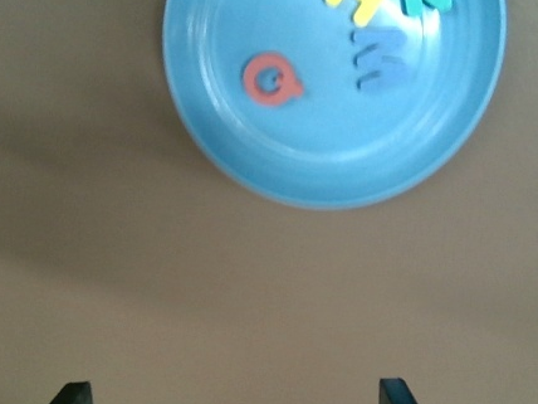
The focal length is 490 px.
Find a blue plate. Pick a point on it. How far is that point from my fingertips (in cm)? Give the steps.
Where the fingertips would meet: pixel (237, 385), depth ~ 16.4 cm
Blue plate: pixel (334, 33), depth ~ 29.7 cm
Forward = object depth - fingertip depth = 29.7 - 16.4 = 13.3 cm
Right of the fingertips ~ 5.1 cm
Down from the fingertips ~ -16.7 cm
Distance = sqrt(forward**2 + right**2 + down**2) = sqrt(13.3**2 + 5.1**2 + (-16.7)**2) = 21.9 cm
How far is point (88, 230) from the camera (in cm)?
37.2
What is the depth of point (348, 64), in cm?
30.4
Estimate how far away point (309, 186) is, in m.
0.326
